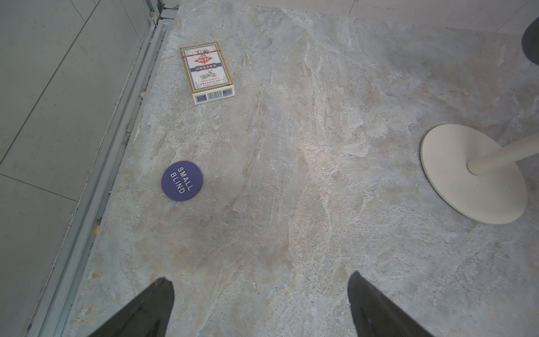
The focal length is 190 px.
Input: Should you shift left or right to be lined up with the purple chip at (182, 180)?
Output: Left
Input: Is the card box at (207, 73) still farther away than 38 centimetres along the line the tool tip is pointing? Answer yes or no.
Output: No
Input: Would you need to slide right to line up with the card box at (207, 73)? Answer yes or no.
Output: No
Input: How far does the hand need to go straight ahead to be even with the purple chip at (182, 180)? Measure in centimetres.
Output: About 13.3 centimetres
